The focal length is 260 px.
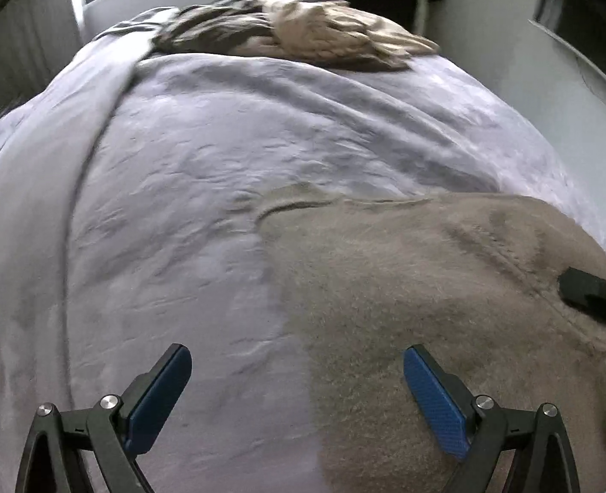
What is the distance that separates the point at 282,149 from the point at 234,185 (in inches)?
2.40

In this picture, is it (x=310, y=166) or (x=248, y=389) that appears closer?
(x=248, y=389)

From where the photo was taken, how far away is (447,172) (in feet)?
0.816

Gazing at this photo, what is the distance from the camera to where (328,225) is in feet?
0.669

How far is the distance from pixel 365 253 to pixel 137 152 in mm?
275

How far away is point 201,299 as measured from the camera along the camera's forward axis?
0.183m

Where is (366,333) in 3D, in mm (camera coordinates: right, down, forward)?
(40, 53, 153)

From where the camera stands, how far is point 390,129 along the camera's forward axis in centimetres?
26.5

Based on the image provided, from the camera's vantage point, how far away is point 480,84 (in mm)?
393

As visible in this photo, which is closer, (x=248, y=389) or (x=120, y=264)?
(x=248, y=389)

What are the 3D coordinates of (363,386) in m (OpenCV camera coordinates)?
(0.037, 0.082, 0.138)

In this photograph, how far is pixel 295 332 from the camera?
17.2cm

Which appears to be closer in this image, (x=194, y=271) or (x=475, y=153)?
(x=194, y=271)

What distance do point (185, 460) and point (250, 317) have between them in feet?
0.380

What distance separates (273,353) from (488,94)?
578 millimetres

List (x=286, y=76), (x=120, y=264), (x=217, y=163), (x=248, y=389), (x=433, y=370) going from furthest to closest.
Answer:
1. (x=286, y=76)
2. (x=217, y=163)
3. (x=120, y=264)
4. (x=248, y=389)
5. (x=433, y=370)

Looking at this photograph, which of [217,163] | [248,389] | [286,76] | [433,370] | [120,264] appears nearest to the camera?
[433,370]

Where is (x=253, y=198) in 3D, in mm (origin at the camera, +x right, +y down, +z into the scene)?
(-41, -40, 216)

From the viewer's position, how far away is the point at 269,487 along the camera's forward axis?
0.113 metres

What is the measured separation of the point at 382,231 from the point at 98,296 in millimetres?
244

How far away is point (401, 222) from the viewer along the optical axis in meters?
0.201

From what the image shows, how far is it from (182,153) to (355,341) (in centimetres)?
24.3

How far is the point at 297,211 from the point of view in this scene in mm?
212
